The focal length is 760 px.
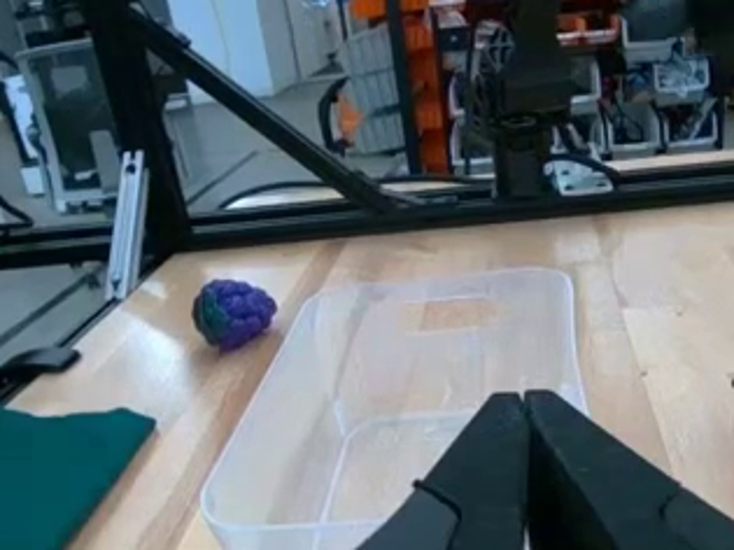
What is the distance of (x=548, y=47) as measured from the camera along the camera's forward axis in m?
0.63

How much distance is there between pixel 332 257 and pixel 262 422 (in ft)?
1.22

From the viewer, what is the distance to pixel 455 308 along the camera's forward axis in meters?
0.48

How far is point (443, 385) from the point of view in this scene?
45.9cm

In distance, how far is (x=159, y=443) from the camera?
0.45 metres

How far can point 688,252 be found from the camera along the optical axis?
0.58m

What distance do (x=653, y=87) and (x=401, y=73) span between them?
0.84 metres

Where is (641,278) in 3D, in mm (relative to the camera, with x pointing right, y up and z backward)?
(208, -3, -548)

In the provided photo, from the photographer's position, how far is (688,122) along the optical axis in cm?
207.3

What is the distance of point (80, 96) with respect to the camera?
322.5 centimetres

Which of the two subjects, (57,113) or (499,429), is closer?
(499,429)

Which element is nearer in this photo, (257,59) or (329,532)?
(329,532)

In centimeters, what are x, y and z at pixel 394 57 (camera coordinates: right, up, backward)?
(10.1, 72.2, -251.4)

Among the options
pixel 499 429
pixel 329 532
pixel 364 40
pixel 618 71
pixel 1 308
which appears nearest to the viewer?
pixel 499 429

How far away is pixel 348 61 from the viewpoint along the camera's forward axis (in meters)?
2.67

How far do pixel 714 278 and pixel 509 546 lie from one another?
0.53m

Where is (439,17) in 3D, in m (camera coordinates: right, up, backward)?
(0.223, 0.772, -2.261)

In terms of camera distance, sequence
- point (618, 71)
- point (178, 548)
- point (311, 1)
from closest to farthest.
point (178, 548)
point (618, 71)
point (311, 1)

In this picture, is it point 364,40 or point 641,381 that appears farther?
point 364,40

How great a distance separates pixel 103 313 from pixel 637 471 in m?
0.64

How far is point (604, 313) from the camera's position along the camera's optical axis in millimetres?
509

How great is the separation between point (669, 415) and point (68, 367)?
0.42 meters

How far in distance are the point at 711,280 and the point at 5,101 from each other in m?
3.71
